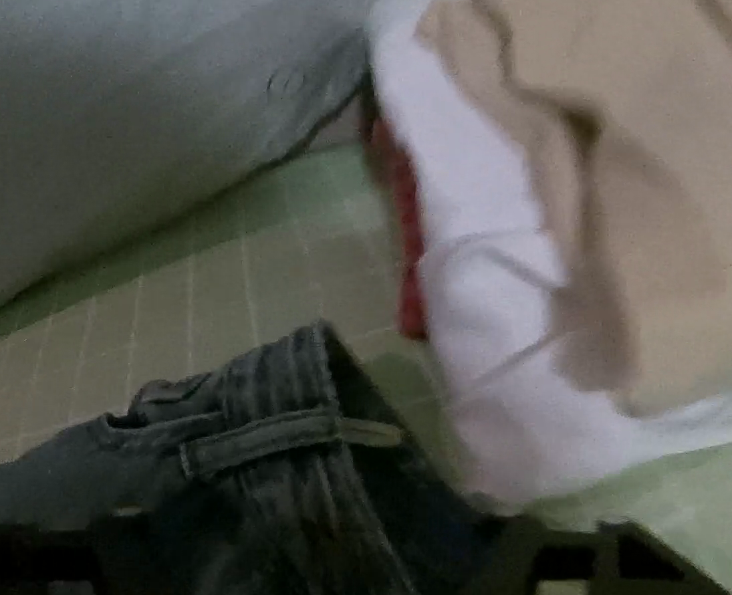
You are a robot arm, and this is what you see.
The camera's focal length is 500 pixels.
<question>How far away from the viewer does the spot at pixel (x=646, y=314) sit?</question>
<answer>13.1cm or so.</answer>
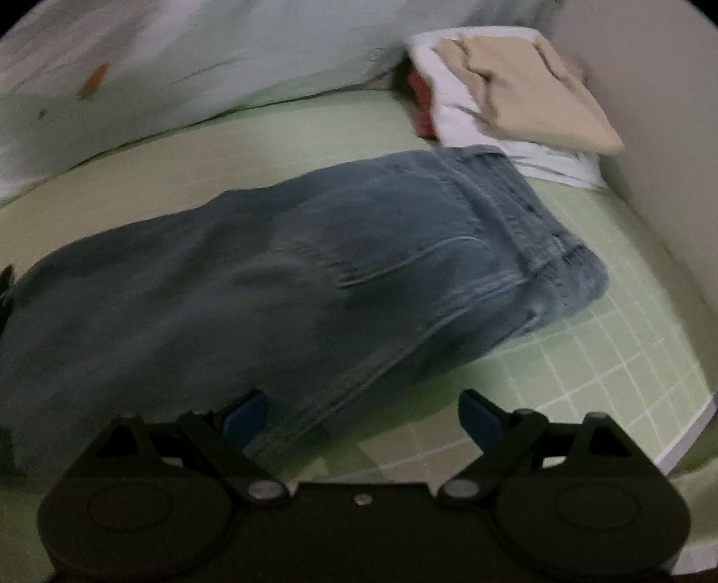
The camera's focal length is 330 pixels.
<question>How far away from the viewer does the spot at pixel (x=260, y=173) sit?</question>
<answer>34.0cm or so.</answer>
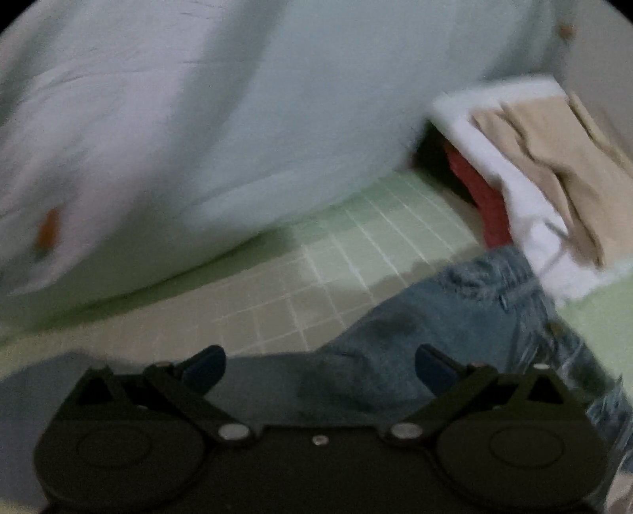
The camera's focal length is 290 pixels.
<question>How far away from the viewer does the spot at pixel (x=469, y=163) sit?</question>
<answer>31.9cm or so.</answer>
